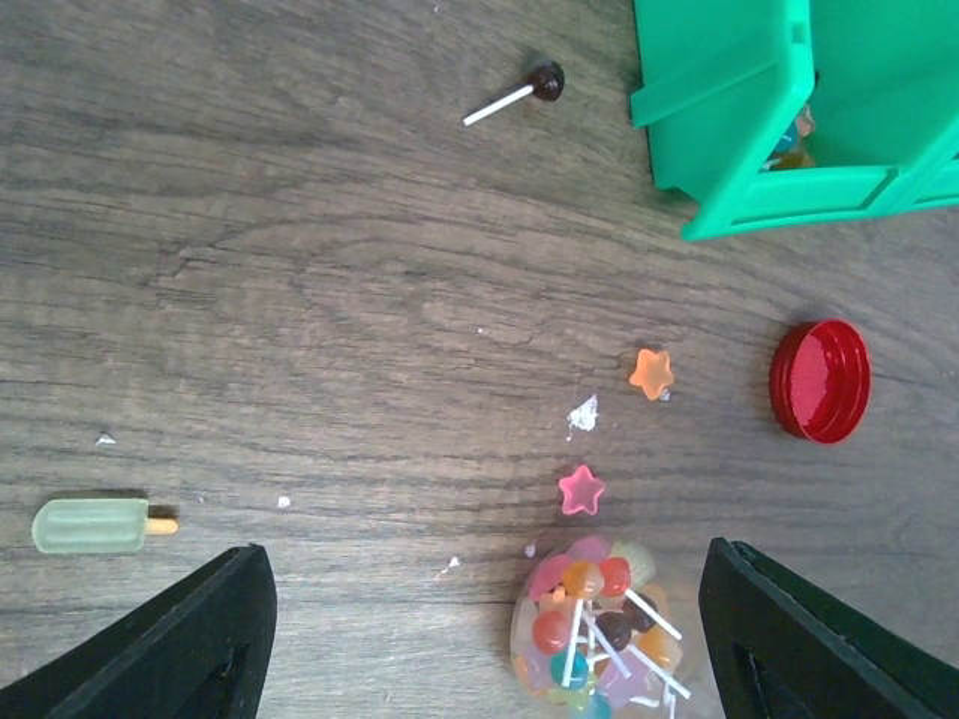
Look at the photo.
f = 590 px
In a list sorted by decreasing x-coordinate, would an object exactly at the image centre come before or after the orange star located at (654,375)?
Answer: After.
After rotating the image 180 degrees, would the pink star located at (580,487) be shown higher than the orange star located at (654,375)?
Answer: Yes.
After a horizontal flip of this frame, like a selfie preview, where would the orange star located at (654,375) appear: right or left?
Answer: Left.
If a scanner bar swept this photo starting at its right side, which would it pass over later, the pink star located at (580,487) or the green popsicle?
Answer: The green popsicle.
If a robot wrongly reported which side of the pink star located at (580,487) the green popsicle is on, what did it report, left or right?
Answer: Right.
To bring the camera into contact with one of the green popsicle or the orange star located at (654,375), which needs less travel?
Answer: The green popsicle.
